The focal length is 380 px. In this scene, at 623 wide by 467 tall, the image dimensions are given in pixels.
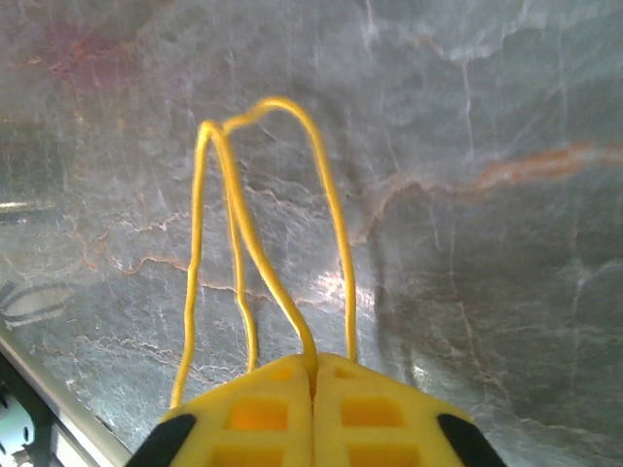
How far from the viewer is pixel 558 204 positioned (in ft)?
0.273

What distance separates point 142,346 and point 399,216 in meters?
0.138

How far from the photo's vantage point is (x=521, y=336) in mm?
90

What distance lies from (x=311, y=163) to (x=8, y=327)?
26.7cm

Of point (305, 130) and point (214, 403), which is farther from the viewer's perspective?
point (305, 130)

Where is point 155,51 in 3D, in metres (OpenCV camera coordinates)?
(-0.063, -0.070, 0.148)

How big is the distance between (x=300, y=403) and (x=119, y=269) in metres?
0.142

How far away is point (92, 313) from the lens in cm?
19.5

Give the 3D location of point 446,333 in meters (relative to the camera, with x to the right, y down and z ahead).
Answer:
(0.034, 0.027, 0.099)

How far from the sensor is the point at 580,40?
0.256ft

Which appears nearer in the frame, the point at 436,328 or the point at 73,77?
the point at 436,328

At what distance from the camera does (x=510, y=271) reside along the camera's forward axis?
0.090 meters

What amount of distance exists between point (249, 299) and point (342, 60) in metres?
0.083

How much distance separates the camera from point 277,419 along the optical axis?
0.232 ft

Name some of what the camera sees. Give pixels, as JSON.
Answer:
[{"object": "yellow cable", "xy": [304, 120]}]

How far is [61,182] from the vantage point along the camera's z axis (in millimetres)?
198

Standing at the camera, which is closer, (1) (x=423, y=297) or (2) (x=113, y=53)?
(1) (x=423, y=297)

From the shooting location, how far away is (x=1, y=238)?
0.813 ft
